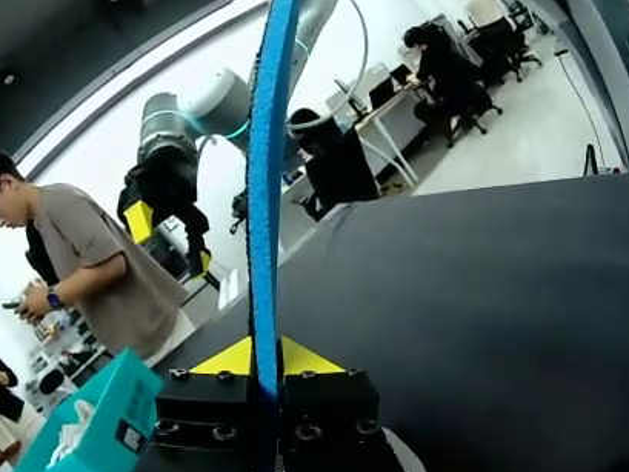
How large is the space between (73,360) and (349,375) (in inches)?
128.65

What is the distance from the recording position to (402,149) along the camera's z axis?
143.08 inches

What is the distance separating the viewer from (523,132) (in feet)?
7.008

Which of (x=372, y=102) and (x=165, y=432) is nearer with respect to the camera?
(x=165, y=432)

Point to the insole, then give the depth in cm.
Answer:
(268, 148), 7.9 cm

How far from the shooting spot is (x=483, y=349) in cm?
25.7

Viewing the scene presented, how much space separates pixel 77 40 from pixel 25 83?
26.62 inches

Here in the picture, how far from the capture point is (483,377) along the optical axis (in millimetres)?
232

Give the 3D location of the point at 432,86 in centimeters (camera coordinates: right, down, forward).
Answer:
(121.1, -142.6, 281.7)

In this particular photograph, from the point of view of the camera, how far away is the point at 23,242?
2322mm

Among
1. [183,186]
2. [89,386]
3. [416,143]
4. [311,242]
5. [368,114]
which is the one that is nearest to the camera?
[183,186]

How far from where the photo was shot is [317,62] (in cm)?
325.1

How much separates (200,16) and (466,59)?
2.633 m

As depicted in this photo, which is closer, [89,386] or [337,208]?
[89,386]

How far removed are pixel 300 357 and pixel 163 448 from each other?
5.1cm

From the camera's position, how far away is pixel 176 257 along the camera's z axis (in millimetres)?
2471

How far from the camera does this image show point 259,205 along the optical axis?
8.3 centimetres

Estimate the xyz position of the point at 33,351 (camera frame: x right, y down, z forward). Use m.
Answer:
(-2.895, 1.316, 2.317)
